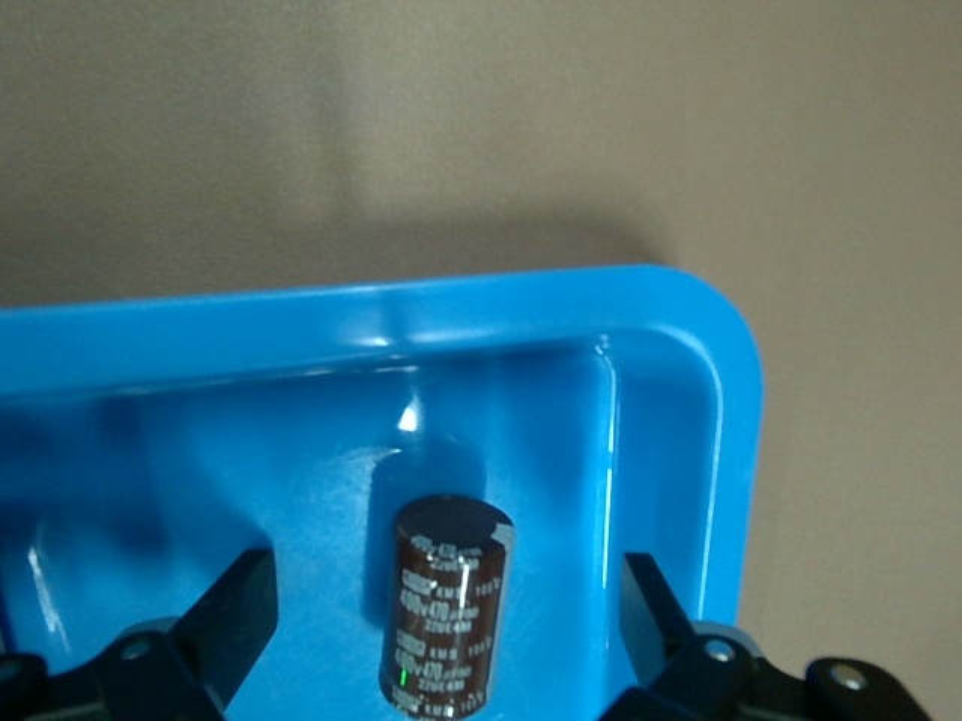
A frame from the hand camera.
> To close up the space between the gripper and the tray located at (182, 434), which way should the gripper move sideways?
left
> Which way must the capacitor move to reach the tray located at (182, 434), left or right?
left
